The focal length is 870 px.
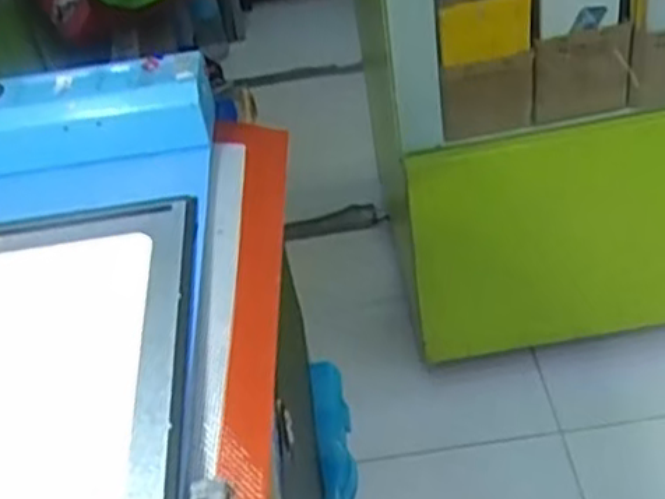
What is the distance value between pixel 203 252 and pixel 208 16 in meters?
1.83

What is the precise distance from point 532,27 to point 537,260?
1.298 feet

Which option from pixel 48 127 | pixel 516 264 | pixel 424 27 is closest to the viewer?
pixel 48 127

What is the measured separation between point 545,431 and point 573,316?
0.19 meters

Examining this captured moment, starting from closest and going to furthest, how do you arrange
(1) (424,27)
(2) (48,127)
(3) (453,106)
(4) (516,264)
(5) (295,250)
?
(2) (48,127)
(1) (424,27)
(3) (453,106)
(4) (516,264)
(5) (295,250)

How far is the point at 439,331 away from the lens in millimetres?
1360

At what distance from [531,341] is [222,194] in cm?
97.1

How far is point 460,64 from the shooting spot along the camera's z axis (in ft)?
3.44

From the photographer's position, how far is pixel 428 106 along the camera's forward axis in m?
1.13

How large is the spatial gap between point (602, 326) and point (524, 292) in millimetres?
166

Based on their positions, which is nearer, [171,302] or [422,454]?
[171,302]

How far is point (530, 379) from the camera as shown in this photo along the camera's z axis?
1.37m

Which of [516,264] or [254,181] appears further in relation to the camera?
[516,264]

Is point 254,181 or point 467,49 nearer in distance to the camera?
point 254,181

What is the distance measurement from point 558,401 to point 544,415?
0.04 meters

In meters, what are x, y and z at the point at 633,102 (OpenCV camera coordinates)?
(0.386, -0.188, 1.127)

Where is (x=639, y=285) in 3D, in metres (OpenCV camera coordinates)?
(0.473, 0.056, 1.343)

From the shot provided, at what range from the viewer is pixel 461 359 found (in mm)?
1388

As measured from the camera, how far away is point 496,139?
3.713ft

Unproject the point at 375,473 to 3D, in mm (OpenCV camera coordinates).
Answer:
(66, 344, 1329)

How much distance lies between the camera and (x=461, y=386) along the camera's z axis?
136.7 cm

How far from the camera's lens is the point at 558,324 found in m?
1.38

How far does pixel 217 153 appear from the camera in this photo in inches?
21.96
